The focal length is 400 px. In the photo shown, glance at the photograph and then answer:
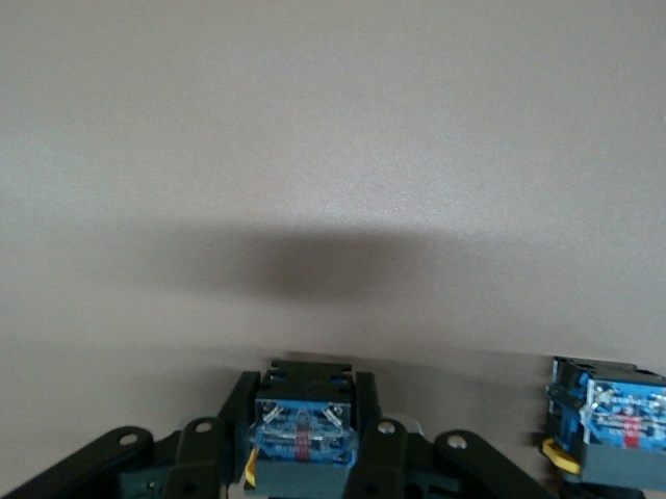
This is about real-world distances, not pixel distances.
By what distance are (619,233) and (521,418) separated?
0.292 feet

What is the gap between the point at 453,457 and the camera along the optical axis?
102mm

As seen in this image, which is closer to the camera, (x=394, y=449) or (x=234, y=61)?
(x=394, y=449)

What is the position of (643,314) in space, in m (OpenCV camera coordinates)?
(0.130, 0.027, 0.168)

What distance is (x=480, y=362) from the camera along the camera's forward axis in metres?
0.17

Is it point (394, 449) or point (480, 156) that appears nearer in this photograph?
point (394, 449)

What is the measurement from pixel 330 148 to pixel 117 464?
0.439 feet

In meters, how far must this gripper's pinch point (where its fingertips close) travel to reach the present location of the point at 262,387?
0.03

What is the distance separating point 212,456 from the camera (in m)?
0.10

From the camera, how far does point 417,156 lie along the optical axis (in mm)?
172

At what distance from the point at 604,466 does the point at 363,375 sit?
0.09 m

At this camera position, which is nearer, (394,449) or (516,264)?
(394,449)

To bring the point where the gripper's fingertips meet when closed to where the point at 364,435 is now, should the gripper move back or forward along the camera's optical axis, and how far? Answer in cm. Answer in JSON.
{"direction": "back", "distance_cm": 5.1}

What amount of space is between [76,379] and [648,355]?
0.26 m

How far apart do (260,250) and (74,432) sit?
126 millimetres

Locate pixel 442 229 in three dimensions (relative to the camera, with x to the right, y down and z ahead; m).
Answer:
(0.046, -0.009, 0.172)

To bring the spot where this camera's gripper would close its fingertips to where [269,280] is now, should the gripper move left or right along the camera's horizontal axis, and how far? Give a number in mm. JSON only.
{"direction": "left", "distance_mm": 19}

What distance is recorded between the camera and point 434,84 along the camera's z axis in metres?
0.17

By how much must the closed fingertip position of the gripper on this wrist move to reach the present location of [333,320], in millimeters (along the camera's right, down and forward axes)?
(10, -29, 14)

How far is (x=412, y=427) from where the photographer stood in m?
0.17

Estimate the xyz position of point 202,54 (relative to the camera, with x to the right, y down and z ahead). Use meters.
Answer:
(-0.059, -0.087, 0.176)

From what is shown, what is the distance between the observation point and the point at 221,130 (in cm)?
17.7

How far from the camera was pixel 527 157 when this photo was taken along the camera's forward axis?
169 mm

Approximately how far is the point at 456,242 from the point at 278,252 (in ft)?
0.25

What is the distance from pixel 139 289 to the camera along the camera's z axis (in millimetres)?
183
